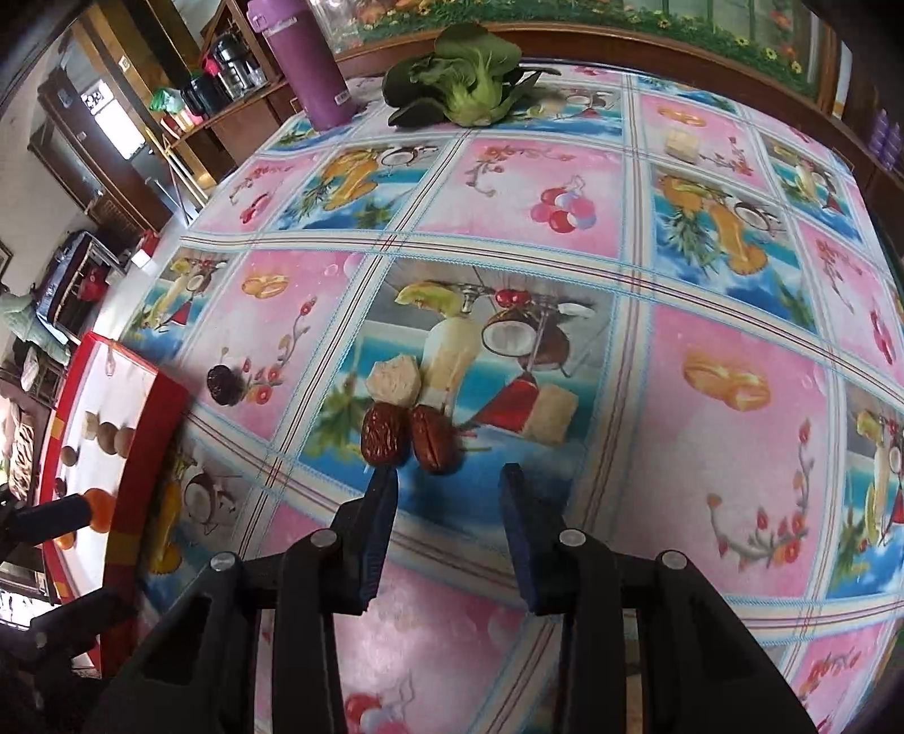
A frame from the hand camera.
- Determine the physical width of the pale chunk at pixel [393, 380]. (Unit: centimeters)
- Maybe 2.5 cm.
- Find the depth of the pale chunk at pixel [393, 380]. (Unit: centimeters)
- Maybe 15.0 cm.
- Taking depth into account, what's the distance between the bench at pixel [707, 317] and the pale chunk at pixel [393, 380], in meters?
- My estimate is 0.160 m.
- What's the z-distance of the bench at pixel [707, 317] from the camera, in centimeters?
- Close to 14.0 cm.
